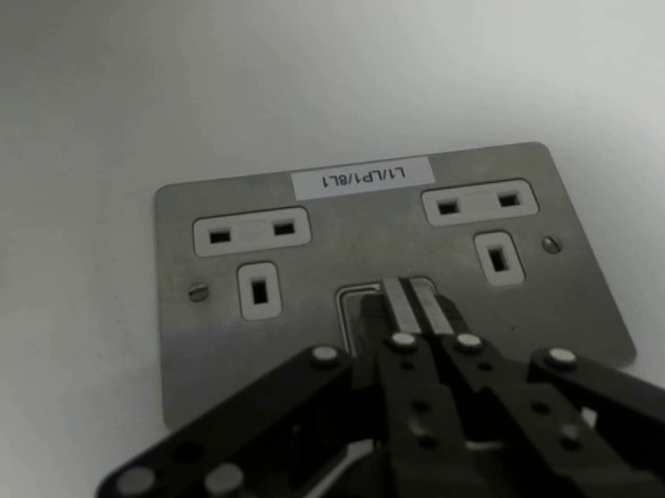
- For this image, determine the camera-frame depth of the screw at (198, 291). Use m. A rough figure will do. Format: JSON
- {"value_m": 0.18}
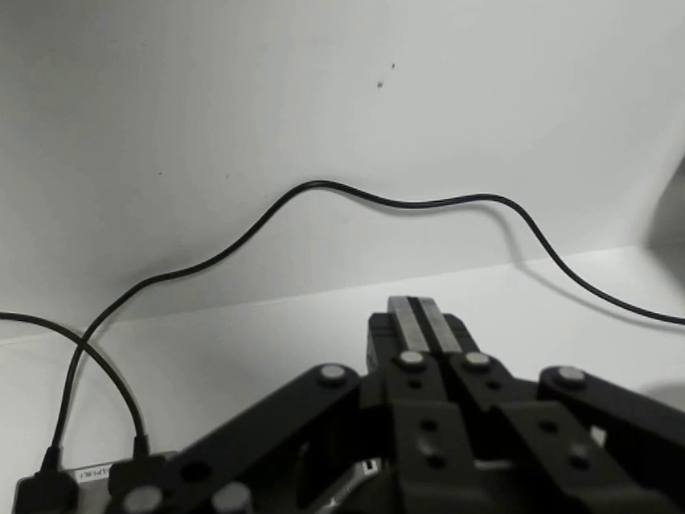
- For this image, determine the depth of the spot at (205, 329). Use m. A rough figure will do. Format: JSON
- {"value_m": 0.60}
